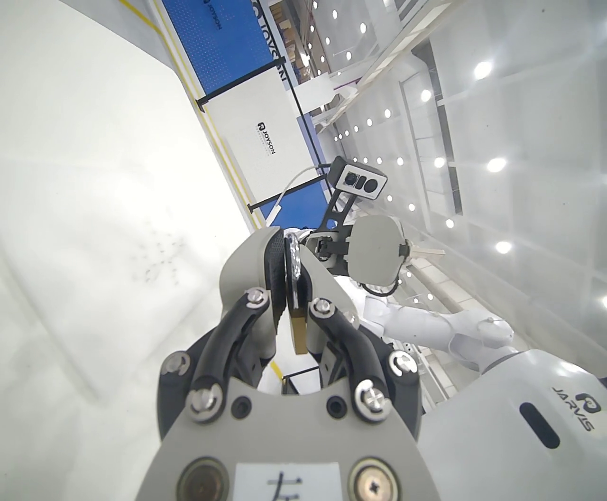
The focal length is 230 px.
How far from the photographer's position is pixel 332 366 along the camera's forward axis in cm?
8.3

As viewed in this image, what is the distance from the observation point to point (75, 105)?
0.747 feet

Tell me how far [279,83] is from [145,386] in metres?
3.172

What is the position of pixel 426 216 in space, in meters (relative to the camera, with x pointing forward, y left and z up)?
(5.858, -3.434, 0.886)

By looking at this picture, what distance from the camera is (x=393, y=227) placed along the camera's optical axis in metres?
0.175

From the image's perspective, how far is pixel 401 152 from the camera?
5.770 meters

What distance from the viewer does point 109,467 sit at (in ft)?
0.504

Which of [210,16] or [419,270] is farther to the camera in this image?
[419,270]

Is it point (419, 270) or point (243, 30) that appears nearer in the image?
point (243, 30)

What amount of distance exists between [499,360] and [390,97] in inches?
257.64

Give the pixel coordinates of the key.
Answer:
(425, 251)

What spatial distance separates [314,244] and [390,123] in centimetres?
679.2

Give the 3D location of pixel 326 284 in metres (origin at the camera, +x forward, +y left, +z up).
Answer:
(0.103, -0.014, -0.015)

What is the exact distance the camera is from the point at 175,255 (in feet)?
1.056

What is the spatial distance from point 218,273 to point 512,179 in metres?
4.877

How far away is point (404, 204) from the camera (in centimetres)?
650.9

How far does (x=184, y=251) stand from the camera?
34.5cm

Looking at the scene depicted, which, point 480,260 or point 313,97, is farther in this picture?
point 313,97
